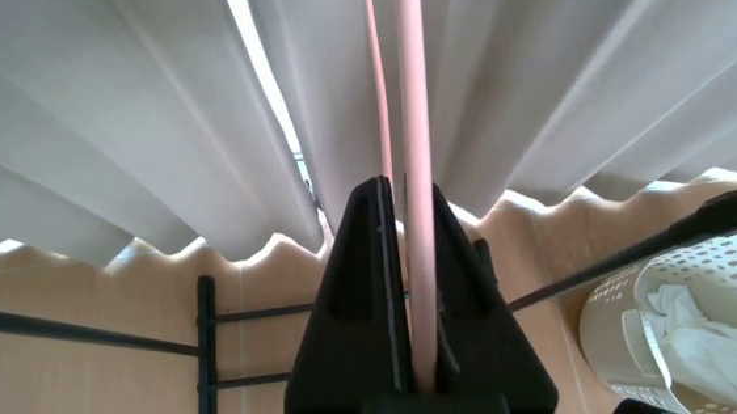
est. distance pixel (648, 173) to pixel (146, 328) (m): 1.333
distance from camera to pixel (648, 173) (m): 1.057
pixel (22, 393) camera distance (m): 1.048
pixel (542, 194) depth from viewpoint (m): 1.165
